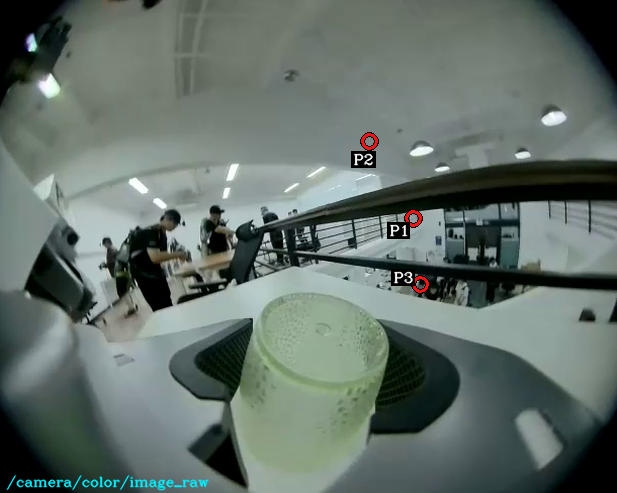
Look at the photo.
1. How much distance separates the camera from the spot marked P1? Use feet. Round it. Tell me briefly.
18 ft or so.
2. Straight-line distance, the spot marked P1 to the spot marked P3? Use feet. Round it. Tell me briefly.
They're about 9 ft apart.
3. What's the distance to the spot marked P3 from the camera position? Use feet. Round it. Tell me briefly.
Looks like 12 ft.
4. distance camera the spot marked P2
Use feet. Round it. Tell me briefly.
Close to 11 ft.
